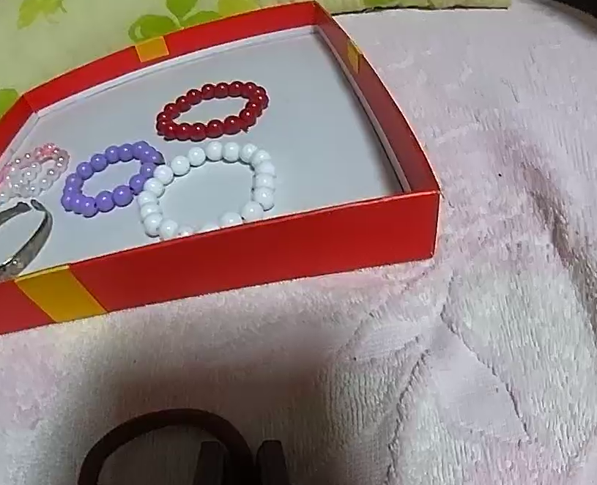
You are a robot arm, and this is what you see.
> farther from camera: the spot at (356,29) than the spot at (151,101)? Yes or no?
yes
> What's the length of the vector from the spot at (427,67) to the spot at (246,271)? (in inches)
about 8.5 inches
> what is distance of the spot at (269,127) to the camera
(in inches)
about 9.2 inches
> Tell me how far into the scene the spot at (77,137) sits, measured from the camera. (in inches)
about 11.0 inches
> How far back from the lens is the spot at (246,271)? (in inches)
about 6.0 inches
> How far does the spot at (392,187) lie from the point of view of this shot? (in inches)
about 7.3 inches
